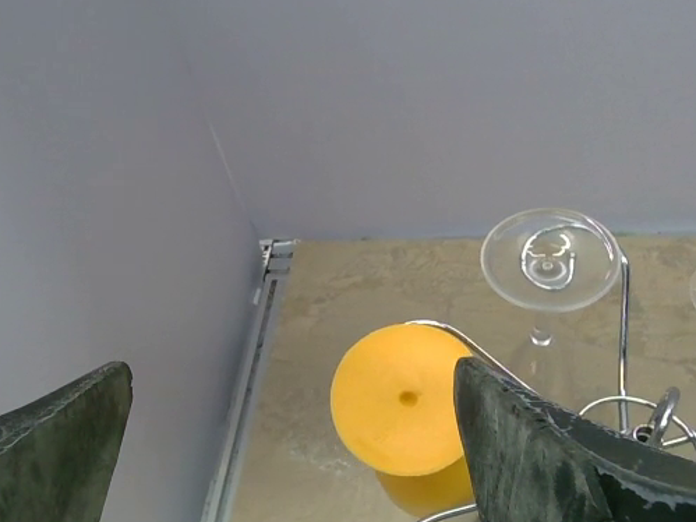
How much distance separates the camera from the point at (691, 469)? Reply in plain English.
2.9in or so.

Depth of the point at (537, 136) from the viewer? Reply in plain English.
About 25.5in from the camera.

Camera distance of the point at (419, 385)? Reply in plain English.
10.4in, roughly.

